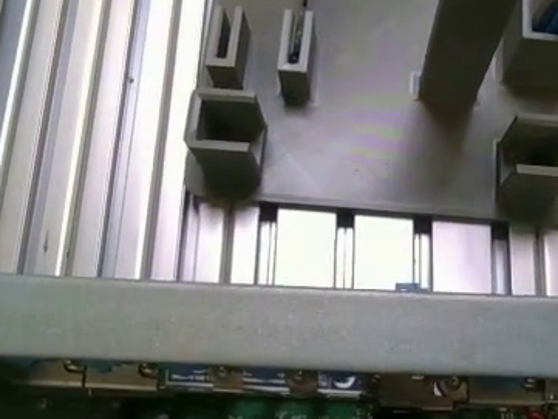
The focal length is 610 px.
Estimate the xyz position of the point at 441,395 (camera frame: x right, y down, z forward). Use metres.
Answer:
(0.043, 0.049, 0.155)

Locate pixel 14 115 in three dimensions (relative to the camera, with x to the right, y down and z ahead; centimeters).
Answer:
(-13.9, -4.9, 34.3)

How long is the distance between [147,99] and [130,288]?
22.8 cm

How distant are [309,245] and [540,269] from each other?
0.117 meters

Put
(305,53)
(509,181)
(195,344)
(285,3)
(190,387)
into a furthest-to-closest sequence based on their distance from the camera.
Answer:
1. (285,3)
2. (305,53)
3. (509,181)
4. (190,387)
5. (195,344)

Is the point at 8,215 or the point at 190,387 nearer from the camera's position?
the point at 190,387

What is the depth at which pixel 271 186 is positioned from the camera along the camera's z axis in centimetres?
31.2

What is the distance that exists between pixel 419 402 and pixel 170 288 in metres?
0.075

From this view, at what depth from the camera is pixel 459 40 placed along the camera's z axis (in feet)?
0.865

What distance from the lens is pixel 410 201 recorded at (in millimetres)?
304

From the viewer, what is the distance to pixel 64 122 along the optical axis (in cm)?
33.9

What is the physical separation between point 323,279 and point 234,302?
0.583 ft

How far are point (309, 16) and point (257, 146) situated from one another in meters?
0.070

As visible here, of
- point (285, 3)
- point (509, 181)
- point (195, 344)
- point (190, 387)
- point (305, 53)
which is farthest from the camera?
point (285, 3)

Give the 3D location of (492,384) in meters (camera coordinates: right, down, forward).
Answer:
(0.056, 0.046, 0.152)

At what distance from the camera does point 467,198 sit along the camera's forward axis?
0.302m

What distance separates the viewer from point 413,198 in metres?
0.304

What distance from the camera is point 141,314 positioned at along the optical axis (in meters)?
0.126

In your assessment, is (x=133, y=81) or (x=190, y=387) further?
(x=133, y=81)

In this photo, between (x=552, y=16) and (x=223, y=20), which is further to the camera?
(x=223, y=20)

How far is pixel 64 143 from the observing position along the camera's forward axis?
335 mm

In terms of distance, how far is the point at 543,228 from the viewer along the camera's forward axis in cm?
29.8

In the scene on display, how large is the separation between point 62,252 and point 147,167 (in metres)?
0.060
